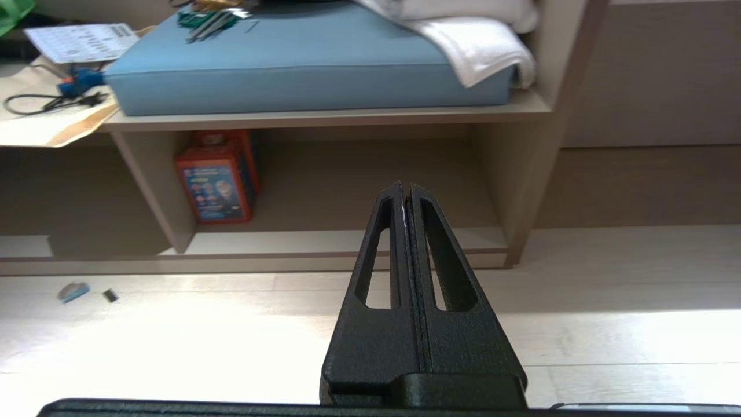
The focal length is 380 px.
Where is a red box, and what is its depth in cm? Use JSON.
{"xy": [212, 165], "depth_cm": 86.5}
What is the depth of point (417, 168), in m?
1.133
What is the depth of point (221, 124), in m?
0.676
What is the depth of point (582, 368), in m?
0.751
